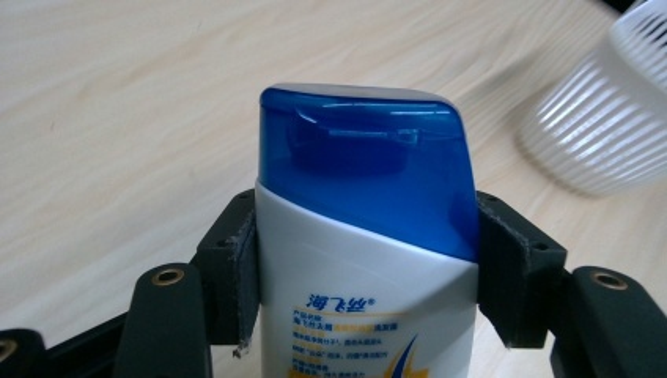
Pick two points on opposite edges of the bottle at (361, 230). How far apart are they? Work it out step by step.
Real size ≈ 5.0 cm
Opposite edges: (258, 230), (477, 230)
Size in the image = 477 - 258 = 219 px
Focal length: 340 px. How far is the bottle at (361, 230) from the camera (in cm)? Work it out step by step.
Distance from the camera = focal length * real size / size in the image = 340 * 5.0 / 219 = 7.8 cm
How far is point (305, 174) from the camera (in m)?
0.07
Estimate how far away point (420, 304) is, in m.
0.07
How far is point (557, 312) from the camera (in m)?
0.07
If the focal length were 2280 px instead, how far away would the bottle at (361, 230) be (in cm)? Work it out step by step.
Distance from the camera = focal length * real size / size in the image = 2280 * 5.0 / 219 = 52.1 cm
